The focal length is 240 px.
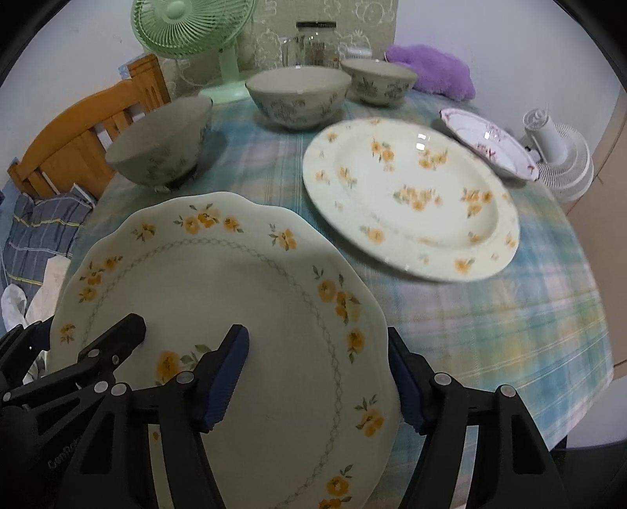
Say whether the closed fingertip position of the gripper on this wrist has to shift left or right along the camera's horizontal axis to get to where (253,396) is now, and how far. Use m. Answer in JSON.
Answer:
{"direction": "left", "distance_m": 0.031}

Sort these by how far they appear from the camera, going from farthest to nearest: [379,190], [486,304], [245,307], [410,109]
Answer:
1. [410,109]
2. [379,190]
3. [486,304]
4. [245,307]

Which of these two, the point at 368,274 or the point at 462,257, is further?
the point at 368,274

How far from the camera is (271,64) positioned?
40.6 cm

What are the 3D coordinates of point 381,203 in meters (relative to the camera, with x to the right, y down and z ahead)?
(0.059, -0.056, 0.196)

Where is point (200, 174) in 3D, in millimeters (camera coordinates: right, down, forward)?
(-121, -102, 230)

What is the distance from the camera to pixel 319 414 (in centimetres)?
9.9

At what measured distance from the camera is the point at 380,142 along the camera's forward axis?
225 mm

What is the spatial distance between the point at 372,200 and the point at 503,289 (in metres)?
0.142

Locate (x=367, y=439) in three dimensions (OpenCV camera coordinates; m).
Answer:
(0.023, 0.070, 0.079)

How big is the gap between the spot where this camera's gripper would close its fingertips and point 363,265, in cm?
6.9

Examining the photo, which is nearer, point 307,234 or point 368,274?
point 307,234

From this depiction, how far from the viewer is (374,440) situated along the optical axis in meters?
0.077

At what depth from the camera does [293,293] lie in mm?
124

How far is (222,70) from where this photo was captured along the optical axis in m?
0.325

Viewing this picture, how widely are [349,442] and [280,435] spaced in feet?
0.119

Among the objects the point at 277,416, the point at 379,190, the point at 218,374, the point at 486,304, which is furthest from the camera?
the point at 379,190

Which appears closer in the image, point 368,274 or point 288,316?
point 288,316

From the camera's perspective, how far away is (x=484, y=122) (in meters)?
0.276

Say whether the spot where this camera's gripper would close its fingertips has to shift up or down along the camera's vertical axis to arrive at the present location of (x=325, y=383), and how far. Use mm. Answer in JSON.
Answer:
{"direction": "down", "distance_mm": 18}

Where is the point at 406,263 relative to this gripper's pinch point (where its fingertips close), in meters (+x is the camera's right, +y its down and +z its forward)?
(0.055, -0.039, 0.007)

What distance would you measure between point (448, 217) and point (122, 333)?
0.258 metres

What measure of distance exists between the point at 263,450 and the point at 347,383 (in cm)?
5.8

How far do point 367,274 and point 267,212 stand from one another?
0.084 metres

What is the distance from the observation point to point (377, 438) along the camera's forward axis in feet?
0.250

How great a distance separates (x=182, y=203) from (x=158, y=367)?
102mm

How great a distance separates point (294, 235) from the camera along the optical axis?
0.403ft
